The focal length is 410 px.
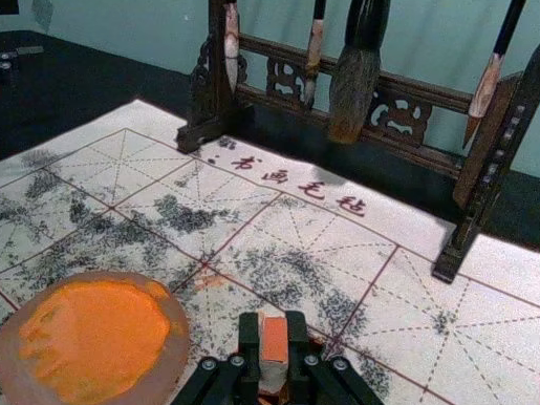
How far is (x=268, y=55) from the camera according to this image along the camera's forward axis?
34.2 centimetres

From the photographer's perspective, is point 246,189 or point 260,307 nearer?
point 260,307

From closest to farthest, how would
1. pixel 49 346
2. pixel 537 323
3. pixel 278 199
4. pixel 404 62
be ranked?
pixel 49 346
pixel 537 323
pixel 278 199
pixel 404 62

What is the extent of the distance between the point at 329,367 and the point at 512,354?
0.157 m

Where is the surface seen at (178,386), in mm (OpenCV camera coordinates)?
(-48, 96, 215)

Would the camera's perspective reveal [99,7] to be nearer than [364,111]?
No

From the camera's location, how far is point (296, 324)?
151 mm

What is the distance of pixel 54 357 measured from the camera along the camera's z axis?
8.08 inches

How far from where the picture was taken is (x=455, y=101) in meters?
0.267

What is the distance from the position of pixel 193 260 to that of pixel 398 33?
11.42 inches

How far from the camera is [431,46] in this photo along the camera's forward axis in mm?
386

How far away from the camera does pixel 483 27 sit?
1.169ft

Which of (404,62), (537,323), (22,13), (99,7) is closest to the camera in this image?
(537,323)

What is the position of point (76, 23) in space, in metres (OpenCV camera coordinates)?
(-0.318, -0.294, 0.652)

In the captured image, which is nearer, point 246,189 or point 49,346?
point 49,346

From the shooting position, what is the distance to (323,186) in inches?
14.11

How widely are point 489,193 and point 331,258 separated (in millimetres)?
108

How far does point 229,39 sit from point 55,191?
7.72 inches

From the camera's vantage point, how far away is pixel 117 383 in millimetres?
198

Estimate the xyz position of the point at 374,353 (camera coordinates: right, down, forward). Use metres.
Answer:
(0.058, 0.084, 0.234)

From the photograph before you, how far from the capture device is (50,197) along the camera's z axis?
1.096ft

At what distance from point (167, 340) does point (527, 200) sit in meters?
0.312

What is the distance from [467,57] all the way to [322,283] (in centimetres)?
25.3
